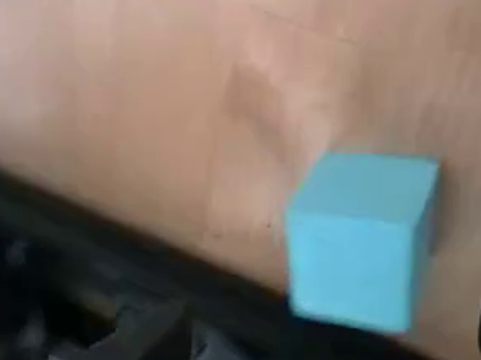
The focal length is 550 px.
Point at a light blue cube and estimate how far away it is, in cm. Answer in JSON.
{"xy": [364, 240], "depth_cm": 11.6}
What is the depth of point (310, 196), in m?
0.124
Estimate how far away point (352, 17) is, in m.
0.120
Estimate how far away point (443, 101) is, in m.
0.123
